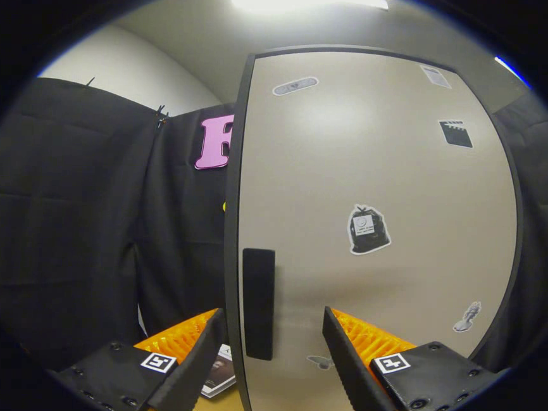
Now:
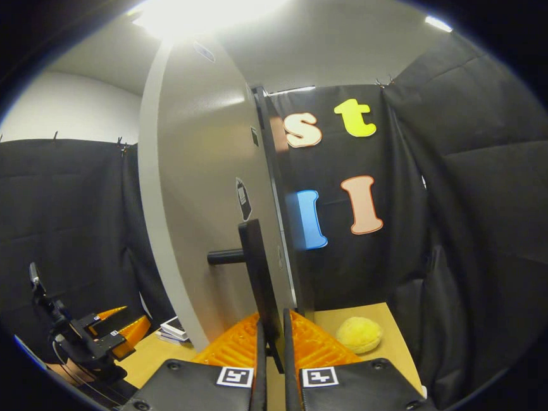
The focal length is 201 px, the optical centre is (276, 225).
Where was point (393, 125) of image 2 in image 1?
hidden
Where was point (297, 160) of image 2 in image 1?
hidden
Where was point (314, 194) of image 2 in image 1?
hidden
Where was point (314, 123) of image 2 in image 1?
hidden
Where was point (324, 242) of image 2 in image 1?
hidden
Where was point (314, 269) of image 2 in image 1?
hidden
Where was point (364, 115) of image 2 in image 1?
hidden
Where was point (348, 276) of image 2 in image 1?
hidden
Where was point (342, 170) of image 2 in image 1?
hidden
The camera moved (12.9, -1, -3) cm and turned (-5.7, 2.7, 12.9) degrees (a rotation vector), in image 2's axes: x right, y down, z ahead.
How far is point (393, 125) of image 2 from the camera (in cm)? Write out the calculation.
Match in image 1: hidden, so can't triangulate
Depth ≈ 79.9 cm
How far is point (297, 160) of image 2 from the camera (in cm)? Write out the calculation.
Match in image 1: hidden, so can't triangulate
Depth ≈ 93.1 cm
